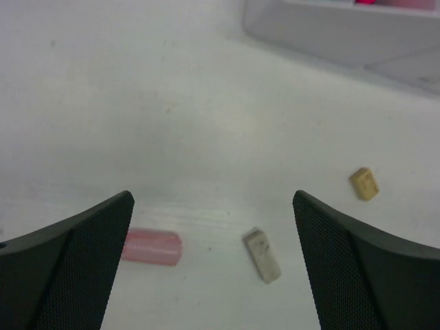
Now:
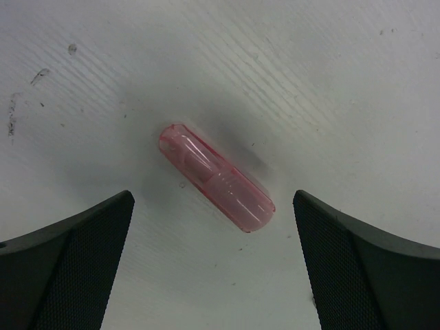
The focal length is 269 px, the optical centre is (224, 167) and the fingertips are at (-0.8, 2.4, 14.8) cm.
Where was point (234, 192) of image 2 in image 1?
[146, 246]
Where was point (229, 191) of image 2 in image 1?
[142, 248]
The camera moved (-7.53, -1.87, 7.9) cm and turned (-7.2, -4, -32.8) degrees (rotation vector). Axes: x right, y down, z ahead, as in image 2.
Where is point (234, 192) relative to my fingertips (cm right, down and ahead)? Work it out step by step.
Match in image 1: (146, 246)
Lens distortion: small
Corrected for the turn = (146, 246) rotated by (7.2, 4, 32.8) degrees = (146, 164)
Parallax in x = 146 − 234 = -88 px
Pixels from centre = 146 − 224 = -78 px
Depth = (focal length × move right − pixels from centre × move ahead) ÷ parallax = (269 × (-7.53) − (-78) × 7.9) ÷ (-88) = (-2025.57 − (-616.2)) ÷ (-88) = -1409.37 ÷ (-88) = 16.0 cm
Right of the camera = (x − centre x) × depth ÷ focal length = (234 − 224) × 16.0 ÷ 269 = 0.6 cm
Down from the camera = (y − centre y) × depth ÷ focal length = (192 − 167) × 16.0 ÷ 269 = 1.5 cm
Offset = (right, down, depth) − fingertips = (0.6, 1.5, 16.0) − (-0.8, 2.4, 14.8) = (1.4, -0.9, 1.2) cm
Between the fingers? maybe
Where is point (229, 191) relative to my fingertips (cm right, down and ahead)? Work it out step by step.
Match in image 1: (142, 248)
Lens distortion: small
Corrected for the turn = (142, 248) rotated by (7.2, 4, 32.8) degrees = (142, 163)
Parallax in x = 142 − 229 = -87 px
Pixels from centre = 142 − 224 = -82 px
Depth = (focal length × move right − pixels from centre × move ahead) ÷ parallax = (269 × (-7.53) − (-82) × 7.9) ÷ (-87) = (-2025.57 − (-647.8)) ÷ (-87) = -1377.77 ÷ (-87) = 15.8 cm
Right of the camera = (x − centre x) × depth ÷ focal length = (229 − 224) × 15.8 ÷ 269 = 0.3 cm
Down from the camera = (y − centre y) × depth ÷ focal length = (191 − 167) × 15.8 ÷ 269 = 1.4 cm
Offset = (right, down, depth) − fingertips = (0.3, 1.4, 15.8) − (-0.8, 2.4, 14.8) = (1.1, -1.0, 1.0) cm
Between the fingers? maybe
